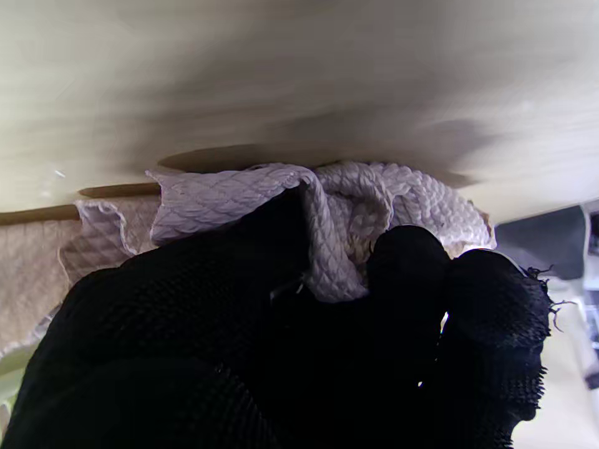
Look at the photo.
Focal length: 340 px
Query: Compute the depth of the pale wooden counter at (63,94) in camera coordinates. Use cm.
Result: 4.2 centimetres
Query: How far does pixel (224,106) lie from the point of view of this shot in cm?
Result: 5.5 centimetres
Query: what depth is pixel (167,145) at
Use cm.
Result: 6.4 centimetres
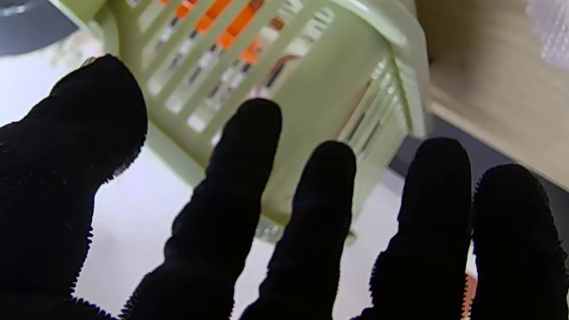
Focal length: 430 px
Query: Compute the depth of the rack at (239,30) in camera coordinates. Use cm.
Result: 24.6 centimetres
Query: How far does pixel (104,21) lie from the point of view of this shot in cm?
Result: 26.3 centimetres
Query: what depth is pixel (394,213) at
Use cm.
Result: 61.8 centimetres
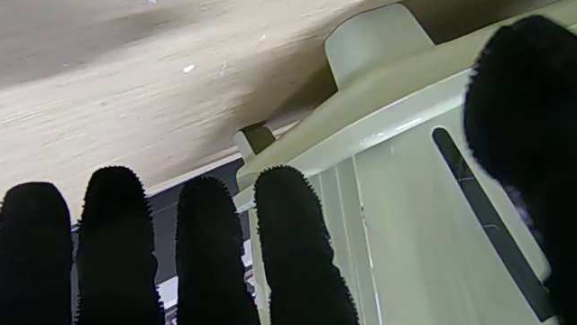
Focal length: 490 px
Query: Compute the depth of the rack at (434,215) in camera coordinates. Use cm.
Result: 25.2 centimetres
Query: How far does pixel (81,127) lie from the point of view of this shot in cm?
Result: 23.1 centimetres
Query: what depth is pixel (1,98) at
Use cm.
Result: 16.0 centimetres
